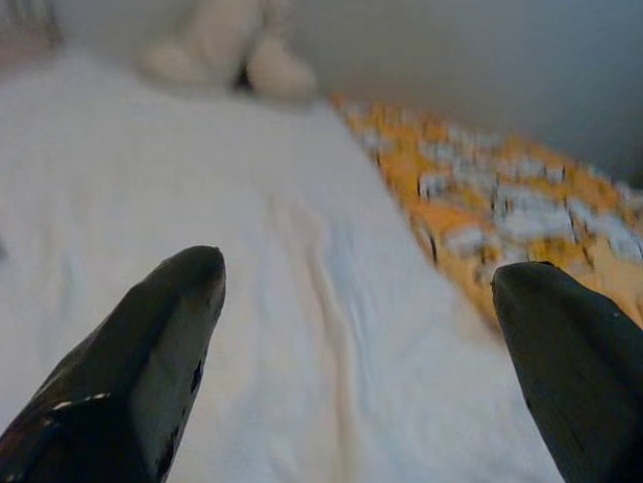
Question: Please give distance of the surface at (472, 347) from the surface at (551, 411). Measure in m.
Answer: 0.385m

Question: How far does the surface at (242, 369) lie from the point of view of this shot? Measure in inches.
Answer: 14.1in

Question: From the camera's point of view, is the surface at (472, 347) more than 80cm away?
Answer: no

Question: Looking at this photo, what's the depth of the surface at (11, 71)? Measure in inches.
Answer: 35.1in

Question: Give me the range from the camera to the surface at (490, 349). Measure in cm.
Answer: 43.9cm

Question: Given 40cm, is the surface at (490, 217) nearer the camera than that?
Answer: no

